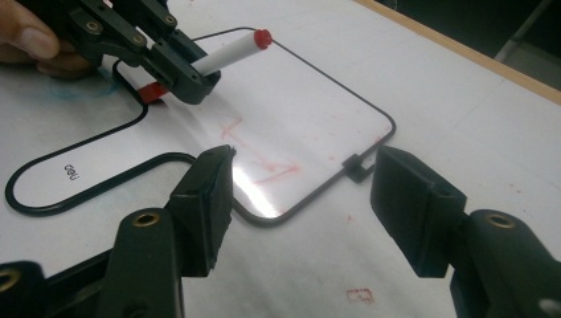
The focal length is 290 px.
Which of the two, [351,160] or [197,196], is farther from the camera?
[351,160]

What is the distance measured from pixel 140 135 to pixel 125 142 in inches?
0.42

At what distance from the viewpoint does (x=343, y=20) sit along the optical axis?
386mm

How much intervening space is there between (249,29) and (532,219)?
0.310 meters

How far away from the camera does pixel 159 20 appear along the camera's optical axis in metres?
0.185

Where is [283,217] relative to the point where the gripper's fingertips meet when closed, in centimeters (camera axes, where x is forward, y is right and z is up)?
(5.8, -0.7, -2.8)

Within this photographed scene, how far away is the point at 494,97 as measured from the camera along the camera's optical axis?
1.024 ft

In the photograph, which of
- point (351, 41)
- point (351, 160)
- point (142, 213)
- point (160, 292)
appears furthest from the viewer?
point (351, 41)

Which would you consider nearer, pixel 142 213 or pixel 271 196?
pixel 142 213

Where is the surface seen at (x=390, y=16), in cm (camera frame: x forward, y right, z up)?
(45.5, 17.7, 22.6)

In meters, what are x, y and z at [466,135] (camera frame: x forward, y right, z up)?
(0.258, 0.168, 0.021)

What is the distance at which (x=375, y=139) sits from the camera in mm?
228

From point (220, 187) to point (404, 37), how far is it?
388 millimetres

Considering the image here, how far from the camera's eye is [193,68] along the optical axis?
0.596 feet

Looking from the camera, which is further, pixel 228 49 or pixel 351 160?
pixel 351 160

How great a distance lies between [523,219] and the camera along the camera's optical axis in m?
0.203

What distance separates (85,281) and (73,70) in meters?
0.218

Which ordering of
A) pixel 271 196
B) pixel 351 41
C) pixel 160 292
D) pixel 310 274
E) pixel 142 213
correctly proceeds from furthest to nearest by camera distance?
pixel 351 41 > pixel 271 196 > pixel 310 274 > pixel 142 213 > pixel 160 292

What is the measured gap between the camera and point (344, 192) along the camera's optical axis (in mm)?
194

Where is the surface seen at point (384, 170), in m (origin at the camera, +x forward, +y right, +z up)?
(0.094, 0.034, -0.004)

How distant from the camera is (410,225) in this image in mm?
81

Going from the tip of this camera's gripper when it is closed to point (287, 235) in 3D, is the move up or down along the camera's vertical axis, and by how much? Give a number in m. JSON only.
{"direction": "down", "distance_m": 0.038}

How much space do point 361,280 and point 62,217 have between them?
0.164 meters

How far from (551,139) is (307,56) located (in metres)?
0.250

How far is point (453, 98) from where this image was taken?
297mm

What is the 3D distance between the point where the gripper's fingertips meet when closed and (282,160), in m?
0.087

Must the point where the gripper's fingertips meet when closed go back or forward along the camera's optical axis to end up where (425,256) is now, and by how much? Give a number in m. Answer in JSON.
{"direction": "back", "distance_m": 0.035}
